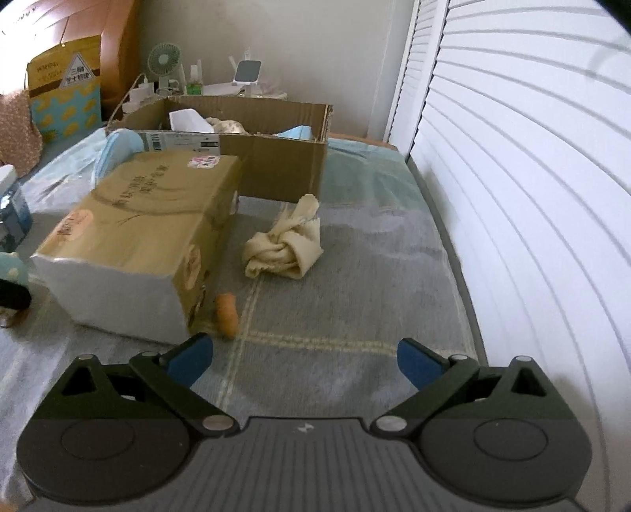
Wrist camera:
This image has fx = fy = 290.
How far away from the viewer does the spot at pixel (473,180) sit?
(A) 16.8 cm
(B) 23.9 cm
(B)
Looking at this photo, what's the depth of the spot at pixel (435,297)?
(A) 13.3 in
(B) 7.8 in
(B)
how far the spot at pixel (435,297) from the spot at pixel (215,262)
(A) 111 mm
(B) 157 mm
(B)
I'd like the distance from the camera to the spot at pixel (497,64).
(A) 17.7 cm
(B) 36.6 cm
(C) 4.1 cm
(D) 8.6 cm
(A)
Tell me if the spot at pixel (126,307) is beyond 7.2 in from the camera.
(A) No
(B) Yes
(A)
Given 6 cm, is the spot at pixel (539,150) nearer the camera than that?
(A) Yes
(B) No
(B)
